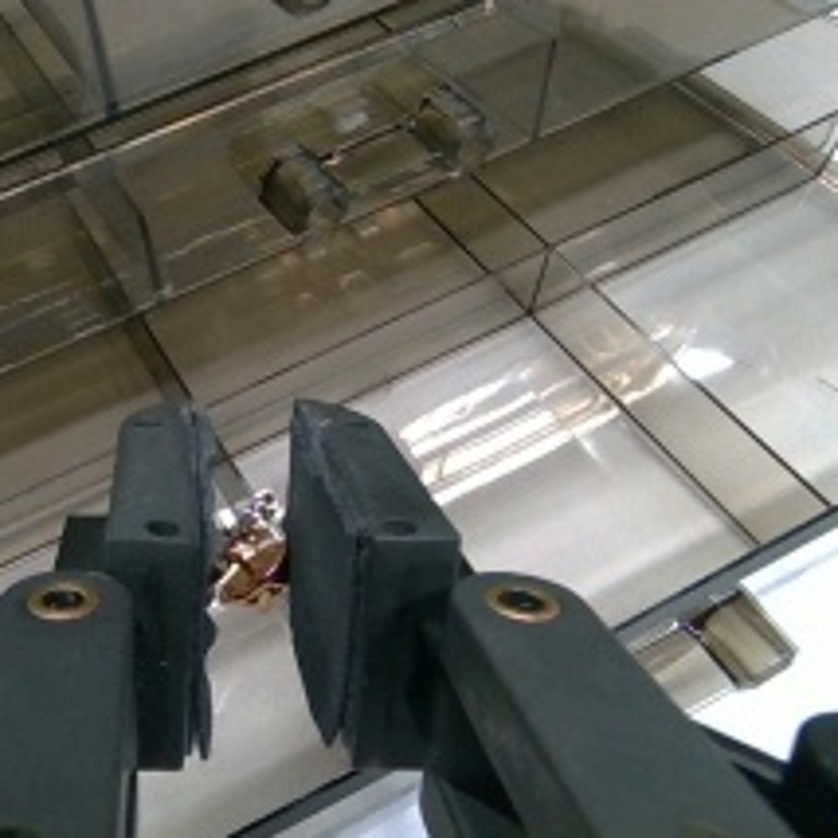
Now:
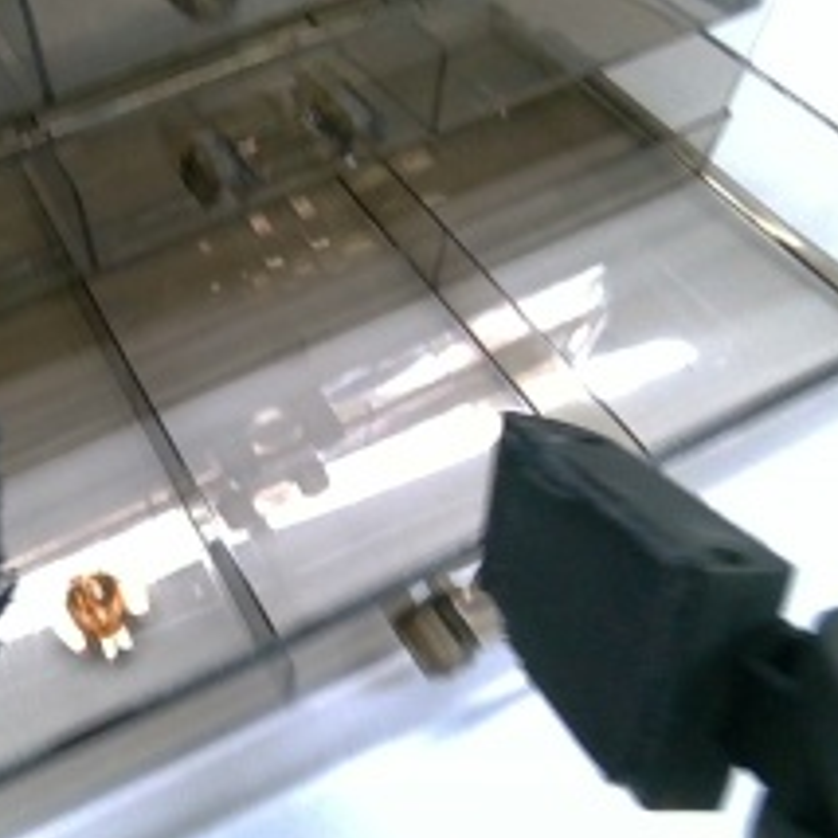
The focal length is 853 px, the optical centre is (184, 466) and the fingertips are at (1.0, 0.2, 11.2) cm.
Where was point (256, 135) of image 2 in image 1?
[344, 146]
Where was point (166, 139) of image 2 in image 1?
[239, 155]
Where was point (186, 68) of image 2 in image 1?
[257, 77]
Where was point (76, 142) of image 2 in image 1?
[137, 162]
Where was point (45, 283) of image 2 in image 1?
[99, 321]
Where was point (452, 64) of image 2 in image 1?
[558, 59]
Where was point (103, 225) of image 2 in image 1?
[168, 252]
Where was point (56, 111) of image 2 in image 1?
[112, 129]
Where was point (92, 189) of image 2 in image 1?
[156, 214]
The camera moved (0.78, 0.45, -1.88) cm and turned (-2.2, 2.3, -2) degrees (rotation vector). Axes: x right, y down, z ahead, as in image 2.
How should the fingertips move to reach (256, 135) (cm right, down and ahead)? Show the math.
Match in image 1: (344, 146)
Lens distortion: small
With the camera's turn undone = (344, 146) rotated by (2.2, -2.3, 2) degrees = (323, 116)
Parallax in x = 323 - 256 = 67 px
Pixels from centre = 323 - 184 = 139 px
Depth = (focal length · move right - pixels from centre · move ahead) / parallax = (853 · 0.78 - 139 · (-1.88)) / 67 = (665.34 - (-261.32)) / 67 = 926.66 / 67 = 13.8 cm
Right of the camera = (x - centre x) · depth / focal length = (256 - 184) · 13.8 / 853 = 1.2 cm
Down from the camera = (y - centre y) · depth / focal length = (135 - 466) · 13.8 / 853 = -5.4 cm
From the fingertips = (right, down, depth) - fingertips = (1.2, -5.4, 13.8) - (1.0, 0.2, 11.2) = (0.2, -5.6, 2.6) cm
Is that point where the fingertips would close? no
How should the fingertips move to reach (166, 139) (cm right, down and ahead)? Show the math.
Match in image 1: (239, 155)
Lens distortion: small
With the camera's turn undone = (239, 155) rotated by (2.2, -2.3, 2) degrees = (217, 120)
Parallax in x = 217 - 166 = 51 px
Pixels from centre = 217 - 184 = 33 px
Depth = (focal length · move right - pixels from centre · move ahead) / parallax = (853 · 0.78 - 33 · (-1.88)) / 51 = (665.34 - (-62.04)) / 51 = 727.38 / 51 = 14.3 cm
Right of the camera = (x - centre x) · depth / focal length = (166 - 184) · 14.3 / 853 = -0.3 cm
Down from the camera = (y - centre y) · depth / focal length = (139 - 466) · 14.3 / 853 = -5.5 cm
From the fingertips = (right, down, depth) - fingertips = (-0.3, -5.5, 14.3) - (1.0, 0.2, 11.2) = (-1.3, -5.7, 3.1) cm
Is that point where the fingertips would close? no
